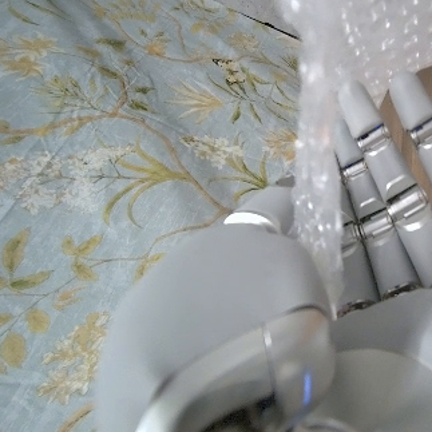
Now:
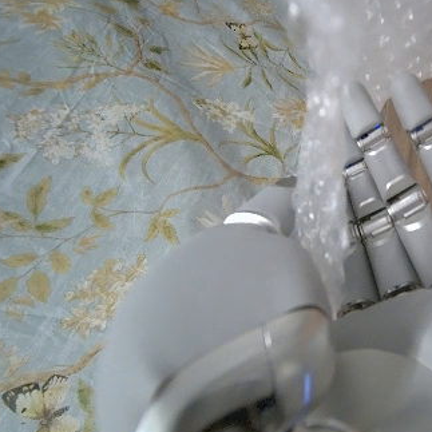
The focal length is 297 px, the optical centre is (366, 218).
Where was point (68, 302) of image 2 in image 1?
[46, 366]
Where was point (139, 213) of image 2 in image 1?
[125, 260]
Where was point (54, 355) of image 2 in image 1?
[28, 427]
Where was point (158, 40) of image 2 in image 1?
[144, 80]
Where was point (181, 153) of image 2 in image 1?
[168, 193]
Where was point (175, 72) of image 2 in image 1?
[162, 111]
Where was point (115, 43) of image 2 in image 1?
[100, 86]
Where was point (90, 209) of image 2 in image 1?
[71, 260]
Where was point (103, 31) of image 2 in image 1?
[87, 74]
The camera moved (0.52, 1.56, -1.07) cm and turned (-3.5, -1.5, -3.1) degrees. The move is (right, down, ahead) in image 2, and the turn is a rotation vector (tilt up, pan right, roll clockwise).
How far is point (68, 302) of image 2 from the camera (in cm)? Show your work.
In image 1: (46, 366)
Lens distortion: small, but non-square pixels can throw off triangulation
Estimated depth ≈ 33.8 cm
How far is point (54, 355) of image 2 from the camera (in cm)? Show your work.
In image 1: (28, 427)
Lens distortion: small, but non-square pixels can throw off triangulation
Estimated depth ≈ 31.3 cm
